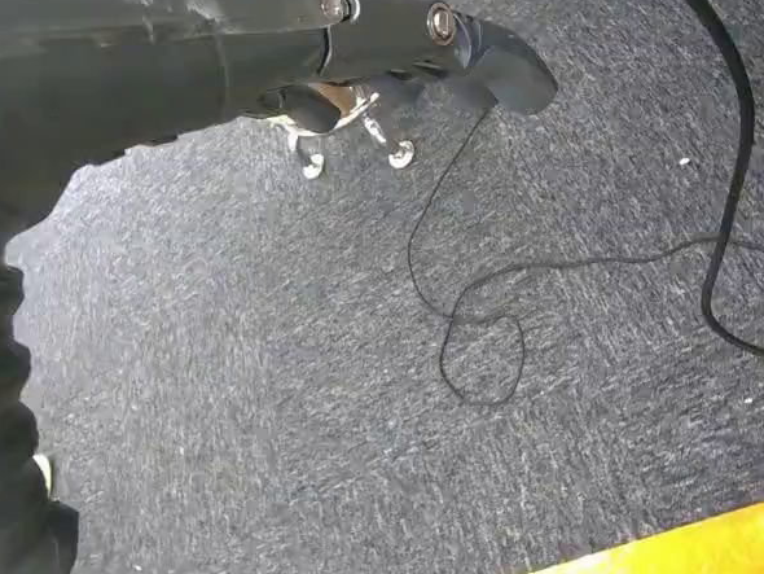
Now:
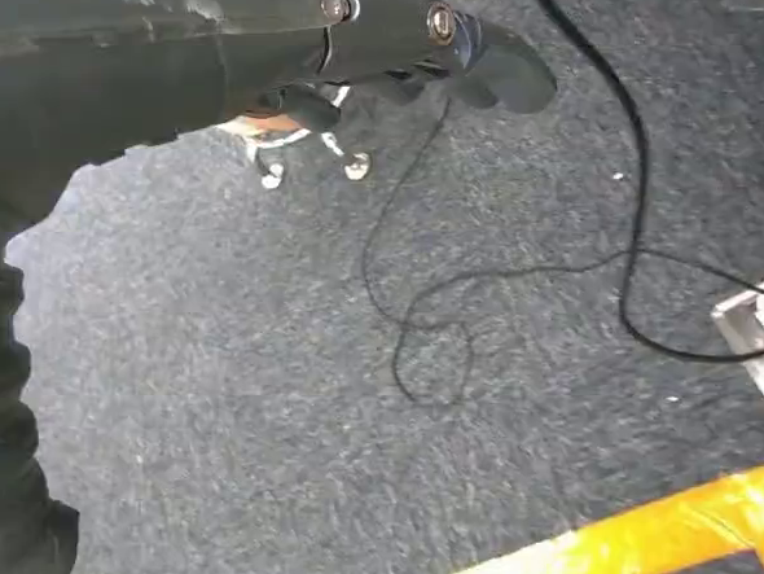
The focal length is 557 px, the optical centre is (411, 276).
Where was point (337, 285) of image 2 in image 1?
[381, 277]
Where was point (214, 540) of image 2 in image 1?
[256, 535]
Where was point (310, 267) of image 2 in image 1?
[352, 258]
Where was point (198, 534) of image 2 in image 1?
[240, 528]
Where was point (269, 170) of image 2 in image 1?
[310, 160]
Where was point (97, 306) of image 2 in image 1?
[141, 298]
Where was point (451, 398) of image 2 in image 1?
[502, 395]
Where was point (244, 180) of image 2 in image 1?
[284, 170]
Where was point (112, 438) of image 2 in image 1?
[154, 429]
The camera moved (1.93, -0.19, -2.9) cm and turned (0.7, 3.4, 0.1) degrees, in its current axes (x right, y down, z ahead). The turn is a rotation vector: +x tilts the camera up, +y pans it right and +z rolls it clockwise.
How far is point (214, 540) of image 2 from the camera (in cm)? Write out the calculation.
Same point in image 1: (256, 535)
Lens distortion: small
With the camera's turn undone = (256, 535) rotated by (-0.7, -3.4, -0.1) degrees = (219, 549)
Parallax in y = 549 − 540 = 9 px, too small to triangulate
Depth ≈ 84.2 cm
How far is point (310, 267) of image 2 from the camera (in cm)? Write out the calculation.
Same point in image 1: (352, 258)
Lens distortion: small
With the camera's turn undone = (352, 258) rotated by (-0.7, -3.4, -0.1) degrees = (318, 265)
Parallax in x = 318 − 310 = 8 px, too small to triangulate
Depth ≈ 90.4 cm
